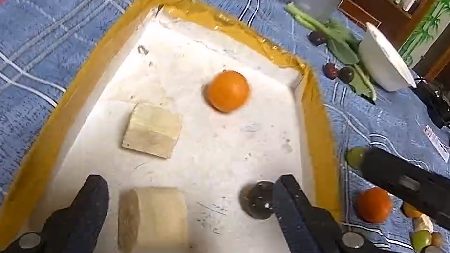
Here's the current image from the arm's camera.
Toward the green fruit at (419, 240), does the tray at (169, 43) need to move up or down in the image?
Down
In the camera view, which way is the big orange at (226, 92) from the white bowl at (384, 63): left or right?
Left
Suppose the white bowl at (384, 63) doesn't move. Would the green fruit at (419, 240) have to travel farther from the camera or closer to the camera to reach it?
Farther
